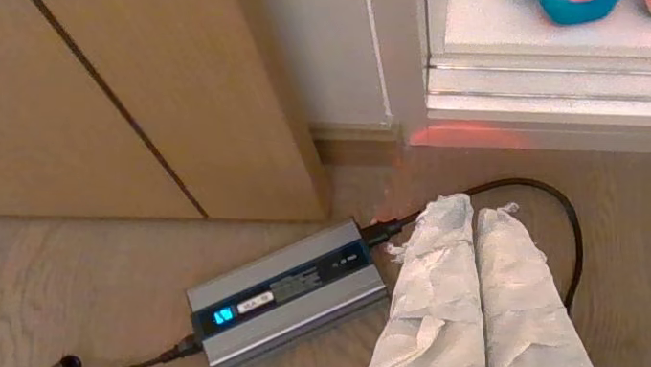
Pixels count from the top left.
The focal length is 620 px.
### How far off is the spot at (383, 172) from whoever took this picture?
34.5 inches

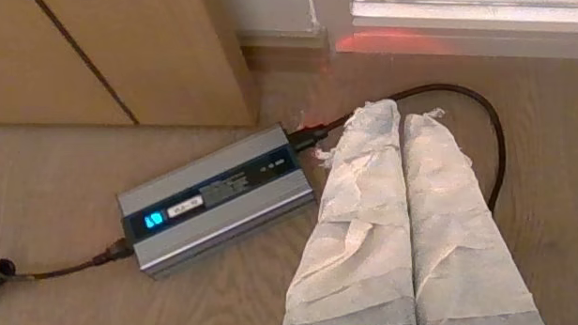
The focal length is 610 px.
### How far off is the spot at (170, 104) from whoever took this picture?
31.1 inches

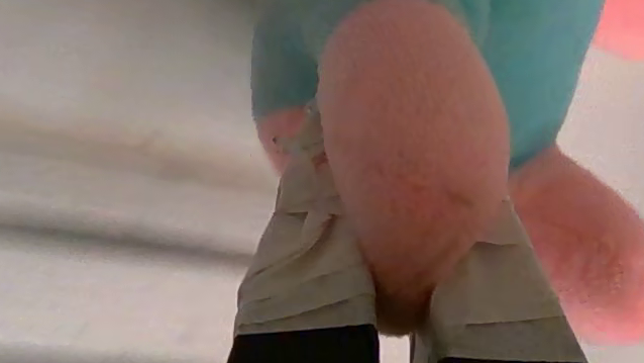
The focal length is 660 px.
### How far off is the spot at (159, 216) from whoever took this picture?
8.7 inches

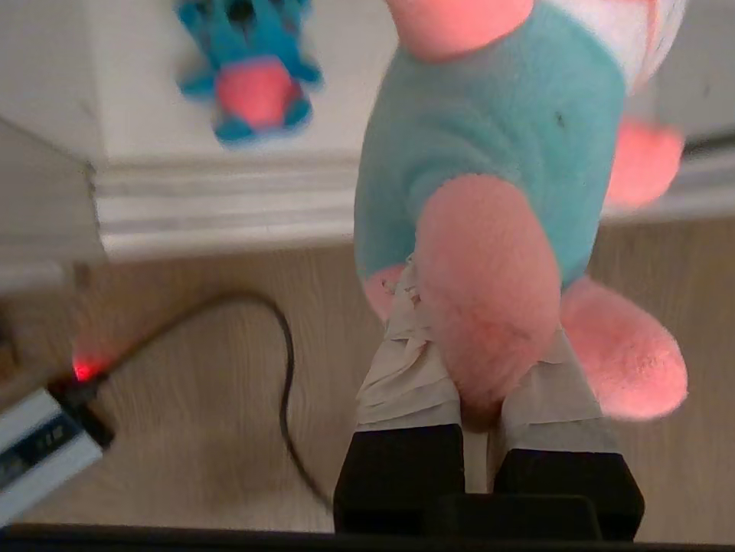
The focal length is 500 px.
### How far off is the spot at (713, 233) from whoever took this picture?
37.2 inches

